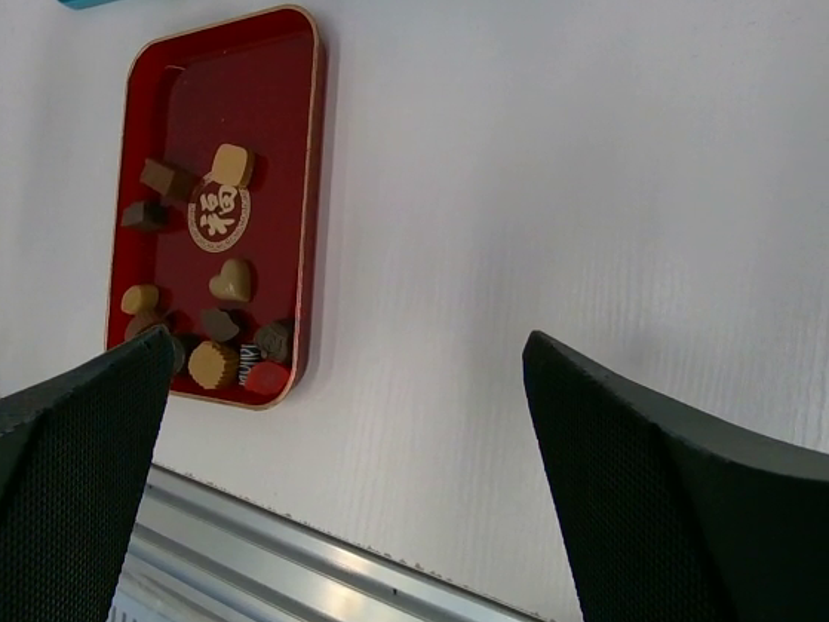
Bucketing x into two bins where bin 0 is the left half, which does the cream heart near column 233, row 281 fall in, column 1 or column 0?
column 0

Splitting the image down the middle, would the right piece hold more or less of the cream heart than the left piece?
less

